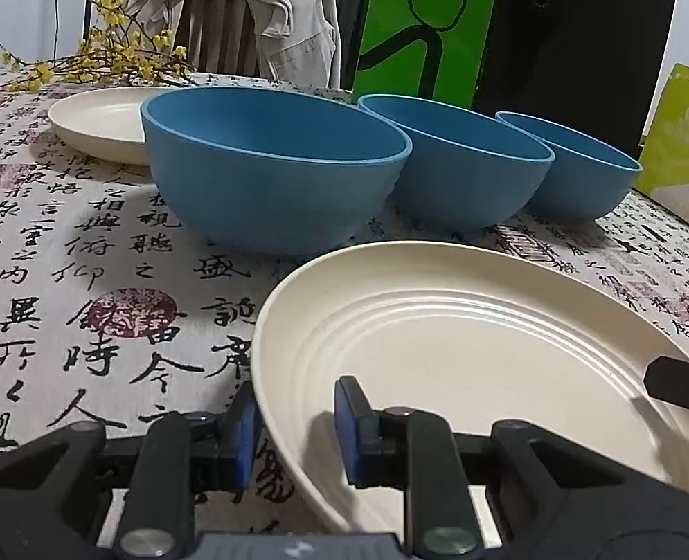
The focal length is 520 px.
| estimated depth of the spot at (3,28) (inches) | 50.3 |
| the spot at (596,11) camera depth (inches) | 23.8 |
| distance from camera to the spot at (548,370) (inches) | 8.8 |
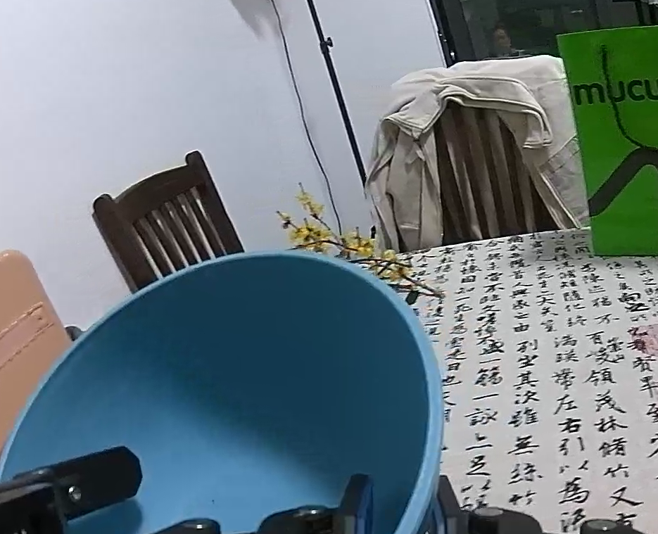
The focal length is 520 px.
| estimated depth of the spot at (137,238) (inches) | 44.8 |
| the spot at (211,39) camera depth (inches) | 62.8 |
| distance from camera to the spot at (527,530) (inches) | 3.1 |
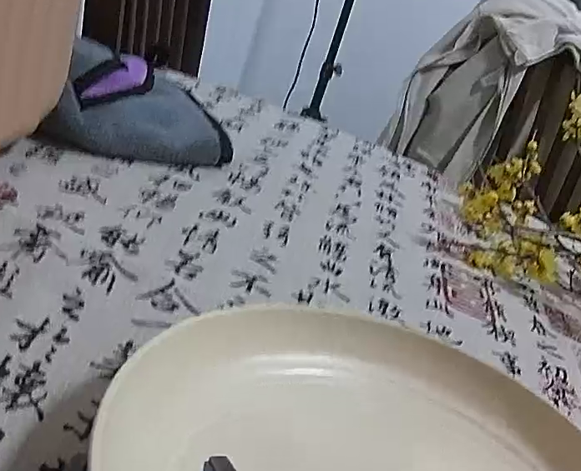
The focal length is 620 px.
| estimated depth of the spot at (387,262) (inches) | 14.7 |
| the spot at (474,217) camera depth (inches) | 19.2 |
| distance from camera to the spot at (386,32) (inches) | 65.6 |
